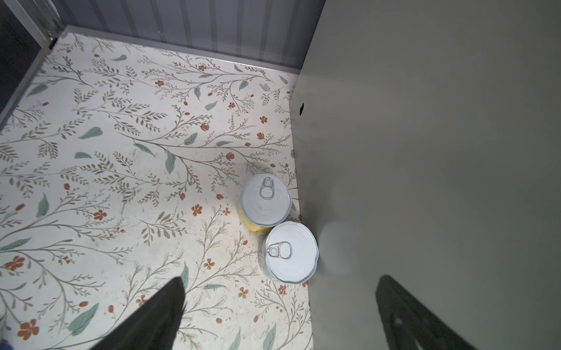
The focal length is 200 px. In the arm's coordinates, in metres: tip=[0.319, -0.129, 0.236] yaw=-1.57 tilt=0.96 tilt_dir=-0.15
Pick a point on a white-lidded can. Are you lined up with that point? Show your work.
White-lidded can: pixel (289, 250)
Where the gripper would land if lowered straight down: (245, 286)
Error right in the picture ≈ 0.051 m
Error up in the picture ≈ 0.039 m
Picture right, in the arm's axes = (cos(yaw), sin(yaw)) = (cos(-1.57), sin(-1.57)) = (0.001, -1.000)
Picture up, in the arm's axes = (-sin(yaw), cos(yaw)) = (1.000, 0.001)
Move = error right × picture right + error up × picture up = 0.051 × (0.001, -1.000) + 0.039 × (1.000, 0.001) = (0.039, -0.051) m
Target = tip + move = (0.319, -0.129) + (0.039, -0.051) = (0.358, -0.180) m
Distance to move = √(0.039² + (-0.051)²) = 0.064 m
Lined up (within 0.02 m)? 0.064 ≥ 0.02, so no
